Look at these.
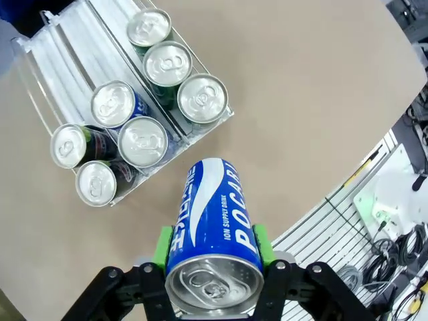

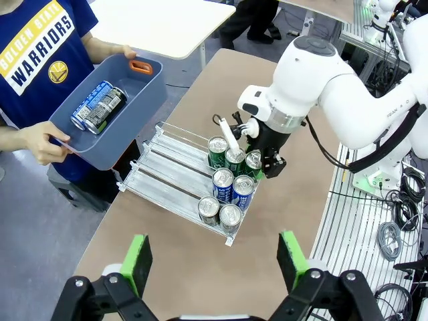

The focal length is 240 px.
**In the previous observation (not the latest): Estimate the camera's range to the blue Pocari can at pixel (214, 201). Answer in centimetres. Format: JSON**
{"estimate_cm": 13.9}

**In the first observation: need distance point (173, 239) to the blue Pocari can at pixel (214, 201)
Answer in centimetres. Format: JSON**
{"estimate_cm": 3.3}

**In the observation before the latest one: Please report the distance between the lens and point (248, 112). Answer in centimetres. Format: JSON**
{"estimate_cm": 38.6}

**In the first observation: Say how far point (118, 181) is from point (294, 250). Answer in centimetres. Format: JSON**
{"estimate_cm": 46.5}

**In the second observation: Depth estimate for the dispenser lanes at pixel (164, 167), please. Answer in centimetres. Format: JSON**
{"estimate_cm": 73.7}

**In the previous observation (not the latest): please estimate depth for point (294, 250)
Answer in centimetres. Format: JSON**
{"estimate_cm": 54.9}

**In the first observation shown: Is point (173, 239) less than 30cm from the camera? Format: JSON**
{"estimate": true}

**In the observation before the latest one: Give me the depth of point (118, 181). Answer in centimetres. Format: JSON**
{"estimate_cm": 26.1}

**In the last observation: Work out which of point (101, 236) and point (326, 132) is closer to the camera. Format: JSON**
{"estimate": "point (101, 236)"}

